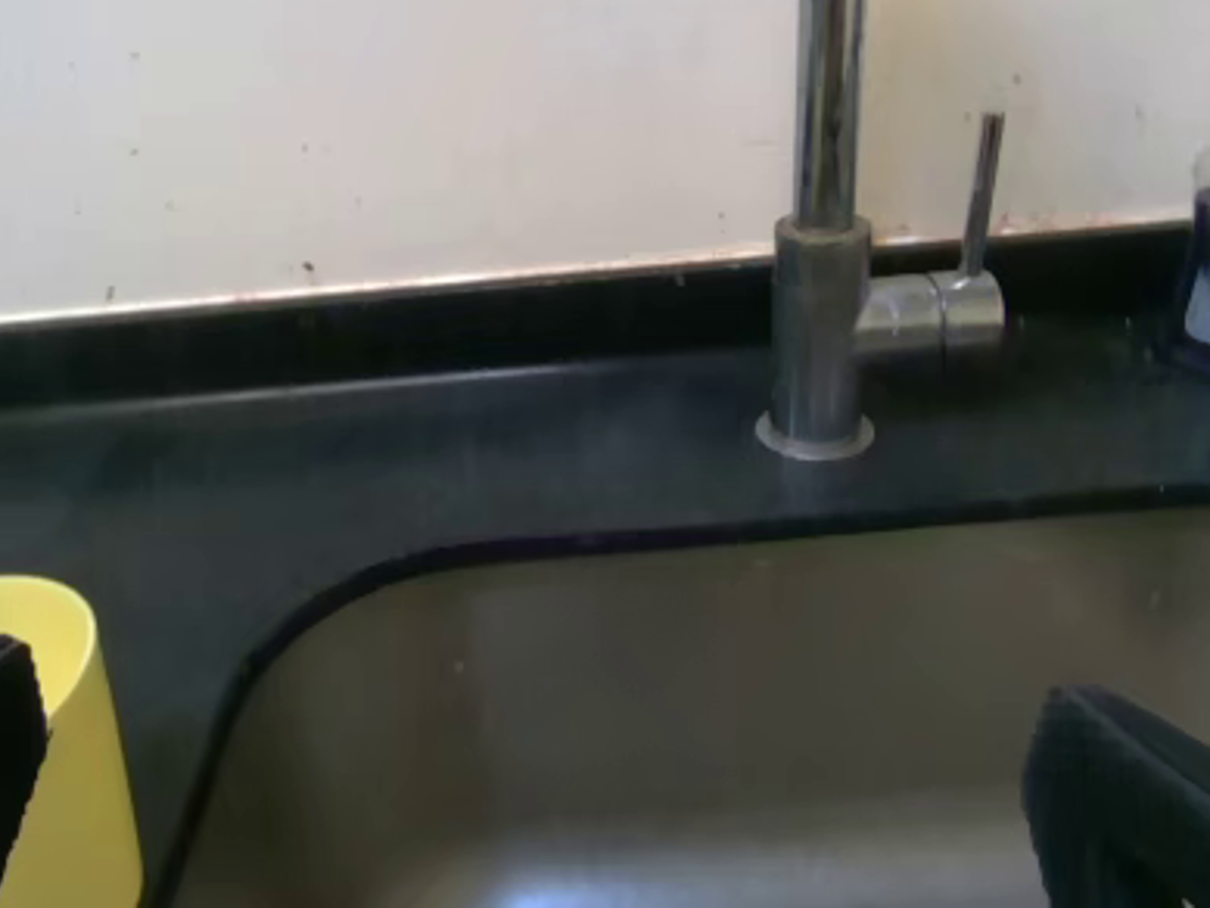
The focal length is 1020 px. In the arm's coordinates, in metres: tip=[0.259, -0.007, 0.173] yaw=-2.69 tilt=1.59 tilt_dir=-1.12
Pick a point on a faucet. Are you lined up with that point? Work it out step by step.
Faucet: pixel (825, 132)
Spot straight below the gripper: below the image
Offset right in the image ≈ 0.098 m
Offset up in the image ≈ 0.300 m
Image right, in the arm's axes = (cos(yaw), sin(yaw)) = (cos(-2.69), sin(-2.69)) = (-0.900, -0.436)
Image up, in the arm's axes = (-sin(yaw), cos(yaw)) = (0.436, -0.900)
Move = offset right · image right + offset up · image up = 0.098 · (-0.900, -0.436) + 0.300 · (0.436, -0.900) = (0.043, -0.313) m
Target = tip + move = (0.259, -0.007) + (0.043, -0.313) = (0.302, -0.320) m
Distance to move = √(0.043² + (-0.313)²) = 0.316 m
Lined up (within 0.02 m)? 0.316 ≥ 0.02, so no
